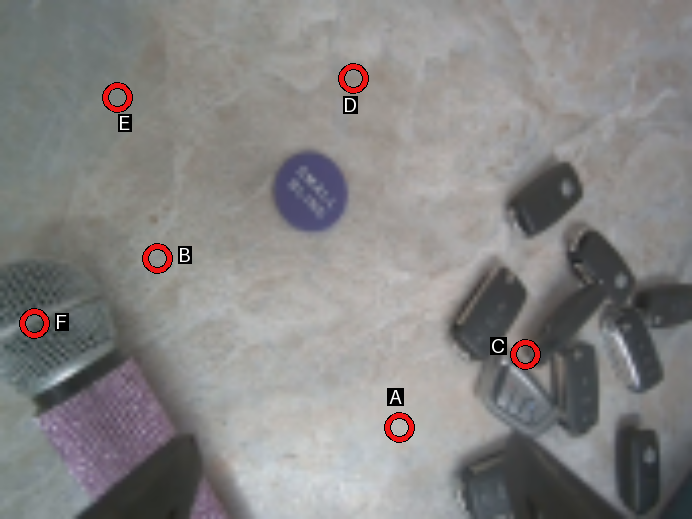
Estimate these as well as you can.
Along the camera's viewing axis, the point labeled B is 18.7 cm out.
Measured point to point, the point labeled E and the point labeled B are 8.5 cm apart.
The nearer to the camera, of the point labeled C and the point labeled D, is the point labeled D.
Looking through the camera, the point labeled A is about 22.4 cm away.
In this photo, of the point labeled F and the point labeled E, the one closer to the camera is the point labeled F.
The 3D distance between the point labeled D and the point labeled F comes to 20.7 cm.
